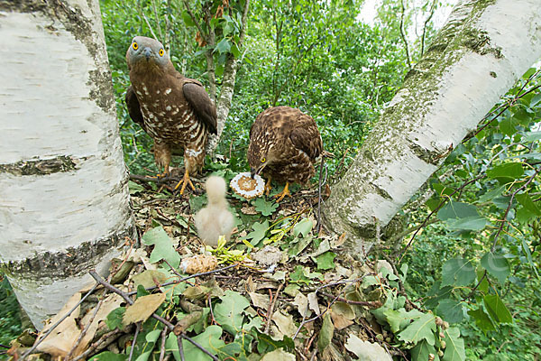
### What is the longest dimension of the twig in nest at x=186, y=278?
17.6 centimetres, roughly.

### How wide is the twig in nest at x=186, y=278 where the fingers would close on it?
Roughly 0.4 centimetres.

